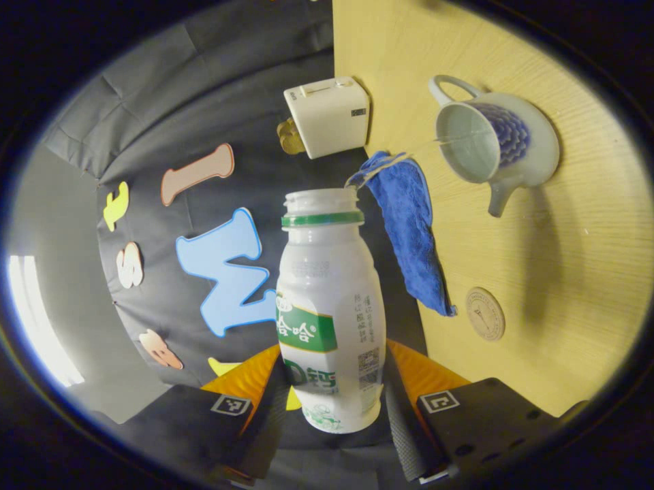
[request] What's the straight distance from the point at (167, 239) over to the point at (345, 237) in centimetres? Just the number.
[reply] 78.7
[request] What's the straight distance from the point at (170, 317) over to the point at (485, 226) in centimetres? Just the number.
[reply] 96.3
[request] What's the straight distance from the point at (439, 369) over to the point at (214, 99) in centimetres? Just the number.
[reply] 105.4
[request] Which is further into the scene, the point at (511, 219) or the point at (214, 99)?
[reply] point at (214, 99)
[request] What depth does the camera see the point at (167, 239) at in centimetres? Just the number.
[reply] 62.8
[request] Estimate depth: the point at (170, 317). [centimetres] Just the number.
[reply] 63.3
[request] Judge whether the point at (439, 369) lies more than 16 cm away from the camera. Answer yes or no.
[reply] No
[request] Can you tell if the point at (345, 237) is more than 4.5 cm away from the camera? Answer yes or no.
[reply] Yes
